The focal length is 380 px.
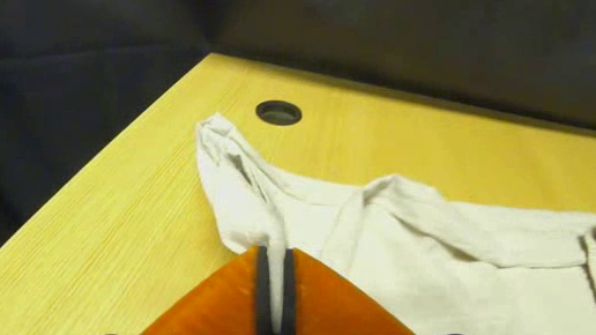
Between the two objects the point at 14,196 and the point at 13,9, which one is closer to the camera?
the point at 13,9

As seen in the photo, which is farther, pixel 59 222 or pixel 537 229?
pixel 537 229

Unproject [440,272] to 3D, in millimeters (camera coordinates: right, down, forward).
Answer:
(100, 89, 242)

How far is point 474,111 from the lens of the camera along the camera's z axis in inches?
20.57

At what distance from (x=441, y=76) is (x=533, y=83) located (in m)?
0.15

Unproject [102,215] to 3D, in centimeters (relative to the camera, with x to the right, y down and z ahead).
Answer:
(-14.6, 4.8, 25.3)

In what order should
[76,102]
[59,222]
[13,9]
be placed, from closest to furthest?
[59,222], [13,9], [76,102]

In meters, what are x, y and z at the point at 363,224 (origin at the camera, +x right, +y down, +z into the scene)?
(0.049, 0.050, 0.274)

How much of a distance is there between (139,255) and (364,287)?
5.89 inches

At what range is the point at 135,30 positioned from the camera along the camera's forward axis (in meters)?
0.46

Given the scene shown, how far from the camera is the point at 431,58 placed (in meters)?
0.46

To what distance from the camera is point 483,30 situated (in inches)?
16.05

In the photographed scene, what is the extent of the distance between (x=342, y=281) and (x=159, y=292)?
137mm

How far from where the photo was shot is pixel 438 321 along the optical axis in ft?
0.68

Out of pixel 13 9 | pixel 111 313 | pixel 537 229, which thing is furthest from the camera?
pixel 13 9

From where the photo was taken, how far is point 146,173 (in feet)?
1.00

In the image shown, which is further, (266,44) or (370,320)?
(266,44)

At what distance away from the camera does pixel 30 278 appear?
18.7 centimetres

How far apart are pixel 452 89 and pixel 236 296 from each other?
0.48 metres

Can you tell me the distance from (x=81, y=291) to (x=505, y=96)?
570mm

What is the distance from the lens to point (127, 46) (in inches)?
18.57

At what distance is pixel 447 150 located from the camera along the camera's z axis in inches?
16.38

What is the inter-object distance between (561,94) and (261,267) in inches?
22.04
